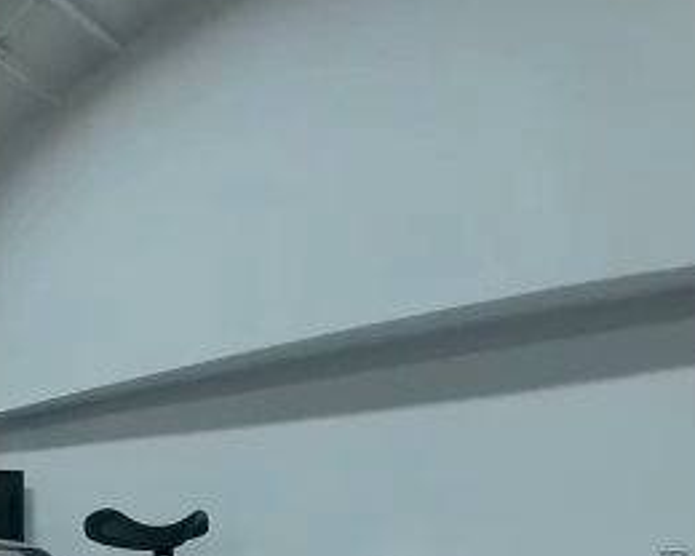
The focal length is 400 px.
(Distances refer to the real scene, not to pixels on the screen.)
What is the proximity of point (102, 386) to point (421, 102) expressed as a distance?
1127mm

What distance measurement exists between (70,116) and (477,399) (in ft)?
6.387

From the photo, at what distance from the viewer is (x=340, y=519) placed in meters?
0.848

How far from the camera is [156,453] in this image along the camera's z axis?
1.023 metres

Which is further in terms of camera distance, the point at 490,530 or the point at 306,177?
the point at 306,177

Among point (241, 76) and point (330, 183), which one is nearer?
point (330, 183)

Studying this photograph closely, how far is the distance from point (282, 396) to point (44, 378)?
843mm

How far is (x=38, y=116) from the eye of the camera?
1.761m

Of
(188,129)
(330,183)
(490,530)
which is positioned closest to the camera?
(490,530)

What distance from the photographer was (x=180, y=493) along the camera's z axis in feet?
3.124

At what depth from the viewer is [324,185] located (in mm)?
1036

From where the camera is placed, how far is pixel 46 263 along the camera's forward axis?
1.277m

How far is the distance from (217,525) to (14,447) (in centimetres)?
108.6

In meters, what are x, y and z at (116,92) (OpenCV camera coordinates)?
(-0.864, -0.837, 1.532)

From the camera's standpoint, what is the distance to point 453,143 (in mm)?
993

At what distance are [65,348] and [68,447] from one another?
1.296ft

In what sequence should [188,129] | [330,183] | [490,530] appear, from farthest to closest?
1. [188,129]
2. [330,183]
3. [490,530]

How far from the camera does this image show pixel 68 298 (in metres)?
1.171

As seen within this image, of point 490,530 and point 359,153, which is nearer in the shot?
point 490,530

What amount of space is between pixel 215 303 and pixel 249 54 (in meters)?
0.864

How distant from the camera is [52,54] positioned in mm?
1547

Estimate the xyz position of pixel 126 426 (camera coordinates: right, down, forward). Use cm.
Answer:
(-68.0, 44.8, 108.4)

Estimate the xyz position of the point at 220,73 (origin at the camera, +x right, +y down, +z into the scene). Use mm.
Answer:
(-366, -699, 1337)
